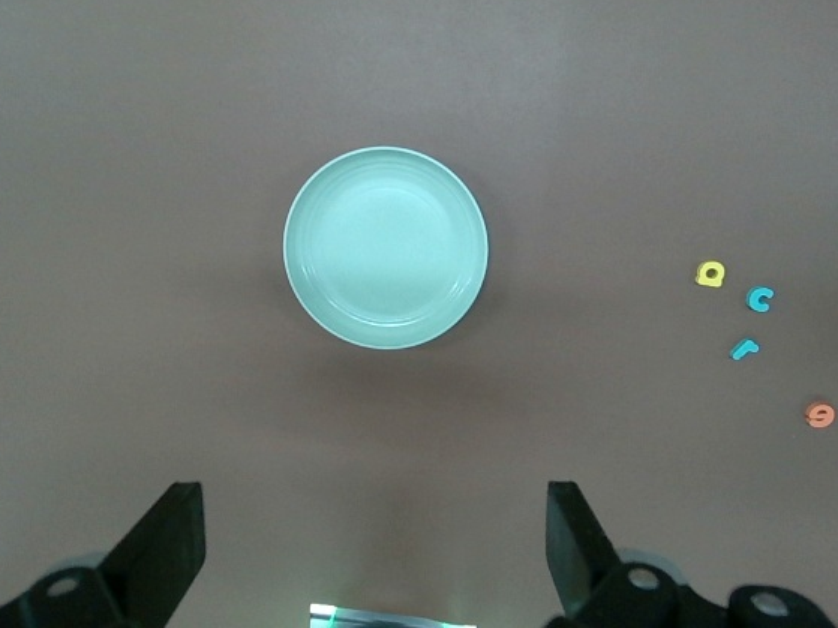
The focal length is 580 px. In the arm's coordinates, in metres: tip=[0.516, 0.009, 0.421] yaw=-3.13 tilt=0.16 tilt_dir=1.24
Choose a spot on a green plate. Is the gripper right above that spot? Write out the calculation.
Green plate: pixel (384, 239)
Where the gripper would land: (425, 236)
Offset right in the image ≈ -0.041 m
Offset up in the image ≈ -0.003 m
Image right, in the arm's axes = (cos(yaw), sin(yaw)) = (cos(-3.13), sin(-3.13)) = (-1.000, -0.012)
Image up, in the arm's axes = (-sin(yaw), cos(yaw)) = (0.012, -1.000)
Move = offset right * image right + offset up * image up = -0.041 * (-1.000, -0.012) + (-0.003) * (0.012, -1.000) = (0.041, 0.003) m
Target = tip + move = (0.516, 0.009) + (0.041, 0.003) = (0.557, 0.012) m
Length of the move = sqrt(0.041^2 + 0.003^2) = 0.041 m
Lined up (within 0.02 m)? 0.041 >= 0.02, so no
